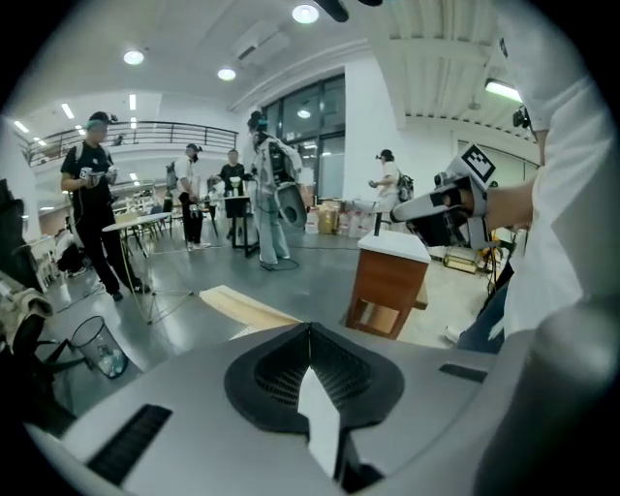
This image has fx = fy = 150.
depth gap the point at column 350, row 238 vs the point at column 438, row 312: 1.66 m
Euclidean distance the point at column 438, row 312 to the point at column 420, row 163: 2.84 m
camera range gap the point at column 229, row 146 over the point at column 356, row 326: 4.51 m
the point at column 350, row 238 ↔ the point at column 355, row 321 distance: 2.03 m
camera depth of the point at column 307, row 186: 4.44 m
